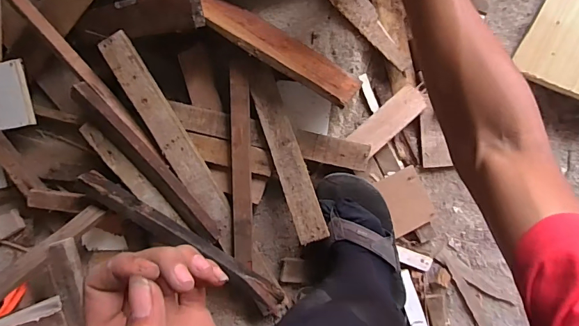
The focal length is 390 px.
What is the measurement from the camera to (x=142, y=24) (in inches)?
25.88

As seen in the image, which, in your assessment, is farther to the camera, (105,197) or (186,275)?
(105,197)

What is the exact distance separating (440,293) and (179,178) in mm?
515

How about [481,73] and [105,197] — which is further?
[105,197]

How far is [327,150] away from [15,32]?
0.668 metres

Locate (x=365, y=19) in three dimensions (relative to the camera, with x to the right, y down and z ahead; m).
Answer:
(0.134, -0.252, 0.688)

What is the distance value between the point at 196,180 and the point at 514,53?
1.938 ft

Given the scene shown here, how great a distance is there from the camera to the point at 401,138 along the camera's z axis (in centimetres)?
71.8

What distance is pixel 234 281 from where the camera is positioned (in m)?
0.660

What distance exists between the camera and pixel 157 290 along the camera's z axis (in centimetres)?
18.7

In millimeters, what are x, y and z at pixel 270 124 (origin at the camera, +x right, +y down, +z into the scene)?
(-33, -66, 666)

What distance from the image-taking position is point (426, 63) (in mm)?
413

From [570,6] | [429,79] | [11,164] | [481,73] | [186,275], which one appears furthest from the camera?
[11,164]

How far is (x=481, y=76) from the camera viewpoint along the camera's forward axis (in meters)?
0.354

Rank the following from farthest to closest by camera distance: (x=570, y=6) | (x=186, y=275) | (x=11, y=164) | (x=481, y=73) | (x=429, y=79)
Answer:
(x=11, y=164), (x=570, y=6), (x=429, y=79), (x=481, y=73), (x=186, y=275)

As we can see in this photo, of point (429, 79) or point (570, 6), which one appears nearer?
point (429, 79)

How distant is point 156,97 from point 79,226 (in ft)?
0.826

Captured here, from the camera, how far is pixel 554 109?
0.676 meters

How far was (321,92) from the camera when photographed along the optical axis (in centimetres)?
60.3

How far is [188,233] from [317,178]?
0.243 metres

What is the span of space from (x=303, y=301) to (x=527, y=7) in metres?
0.655

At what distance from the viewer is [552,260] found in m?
0.249

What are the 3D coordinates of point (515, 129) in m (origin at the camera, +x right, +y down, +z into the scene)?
(0.191, -0.028, 0.330)
